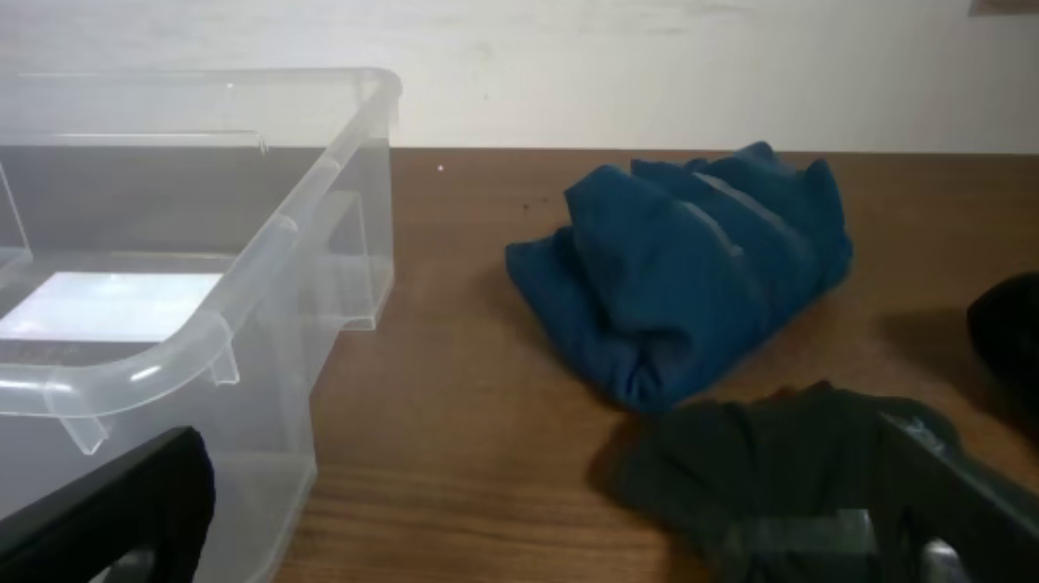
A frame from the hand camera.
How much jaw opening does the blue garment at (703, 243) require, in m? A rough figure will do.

approximately 0.11 meters

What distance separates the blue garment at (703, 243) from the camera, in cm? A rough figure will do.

approximately 31 centimeters

